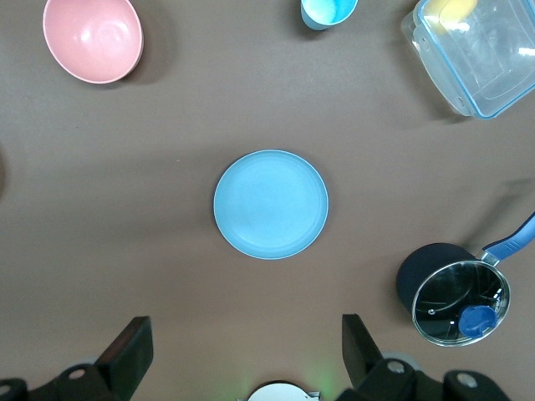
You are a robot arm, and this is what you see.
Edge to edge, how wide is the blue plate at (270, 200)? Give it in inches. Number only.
7.9
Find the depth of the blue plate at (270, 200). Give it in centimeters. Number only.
57.5
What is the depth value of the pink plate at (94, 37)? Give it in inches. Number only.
19.2
